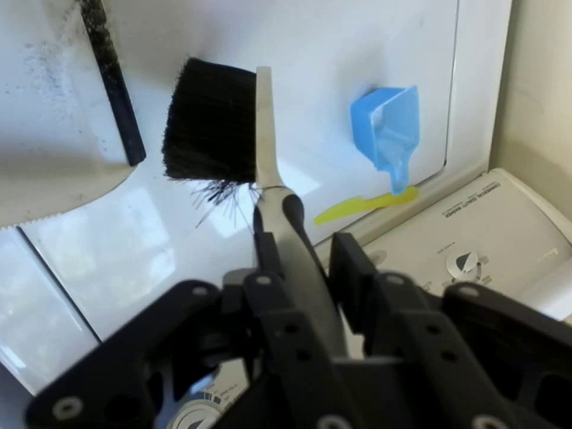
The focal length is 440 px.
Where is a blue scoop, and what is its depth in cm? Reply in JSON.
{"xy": [386, 111], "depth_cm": 44.2}
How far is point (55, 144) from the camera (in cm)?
34.9
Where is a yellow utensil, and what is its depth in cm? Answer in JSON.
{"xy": [354, 206], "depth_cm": 55.4}
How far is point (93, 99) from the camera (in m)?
0.34
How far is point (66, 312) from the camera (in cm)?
44.0
